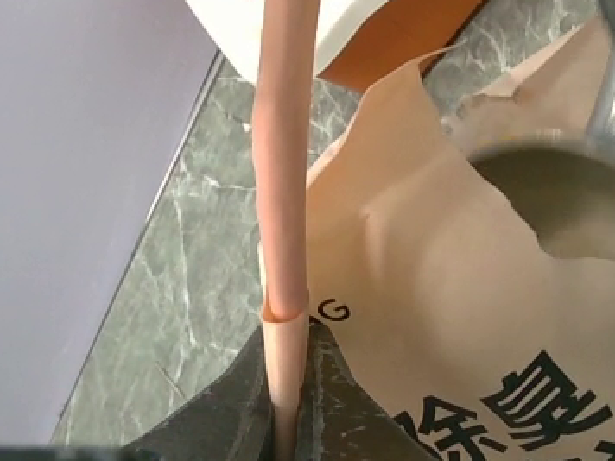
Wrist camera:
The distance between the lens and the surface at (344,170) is 14 cm.
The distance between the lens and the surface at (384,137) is 14 cm.
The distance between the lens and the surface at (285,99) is 9 cm.
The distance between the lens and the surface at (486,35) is 43 cm.
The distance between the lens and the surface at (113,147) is 69 cm.
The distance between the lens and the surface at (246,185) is 58 cm.
